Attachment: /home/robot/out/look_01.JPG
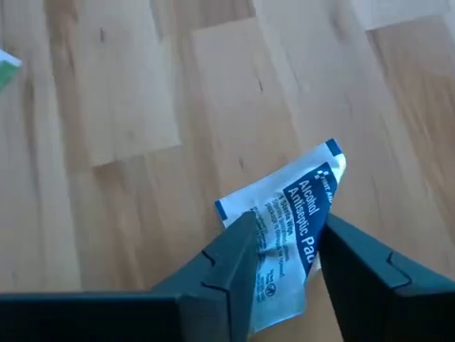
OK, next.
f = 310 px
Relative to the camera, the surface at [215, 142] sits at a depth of 4.4 in.
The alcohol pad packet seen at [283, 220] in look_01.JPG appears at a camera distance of 3.7 in.
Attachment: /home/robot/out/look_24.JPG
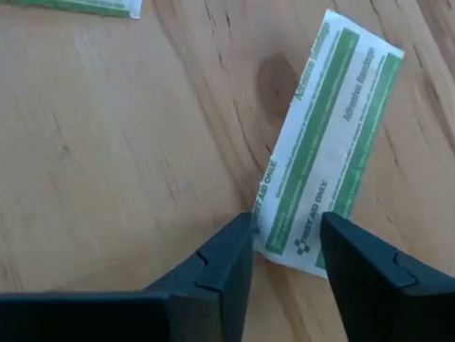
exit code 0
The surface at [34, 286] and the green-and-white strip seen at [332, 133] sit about 4.1 in from each other.
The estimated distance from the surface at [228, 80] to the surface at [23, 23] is 2.7 in.
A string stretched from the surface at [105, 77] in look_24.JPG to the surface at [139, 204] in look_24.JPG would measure 1.7 in.
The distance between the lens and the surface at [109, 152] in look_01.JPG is 4.4 in.
